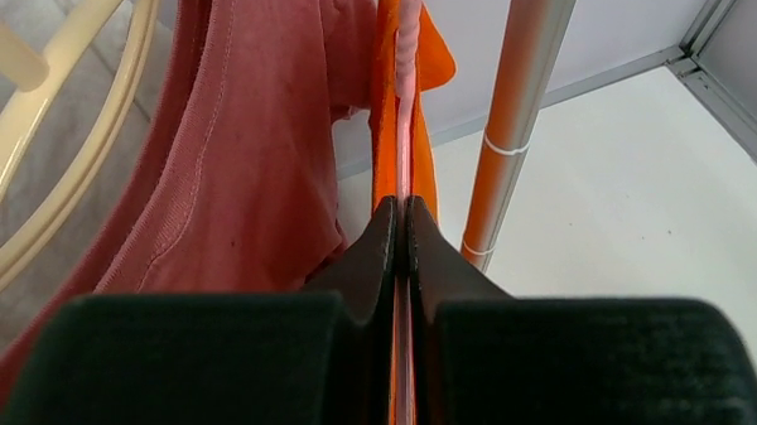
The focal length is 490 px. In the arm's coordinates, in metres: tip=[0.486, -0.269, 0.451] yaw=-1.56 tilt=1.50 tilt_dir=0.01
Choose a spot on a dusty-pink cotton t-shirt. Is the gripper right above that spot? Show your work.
Dusty-pink cotton t-shirt: at (225, 208)
Going straight down, the gripper lands at: (412, 406)
Gap right in the picture ≈ -0.088 m
Gap up in the picture ≈ 0.040 m
Picture right, in the arm's axes = (cos(yaw), sin(yaw)) = (cos(-1.56), sin(-1.56)) = (0.011, -1.000)
Picture up, in the arm's axes = (-sin(yaw), cos(yaw)) = (1.000, 0.011)
Move = gap right · picture right + gap up · picture up = -0.088 · (0.011, -1.000) + 0.040 · (1.000, 0.011) = (0.039, 0.088) m
Target = tip + move = (0.486, -0.269) + (0.039, 0.088) = (0.525, -0.181) m
Length of the move = √(0.039² + 0.088²) = 0.096 m
Lined up (within 0.02 m)? 0.096 ≥ 0.02, so no
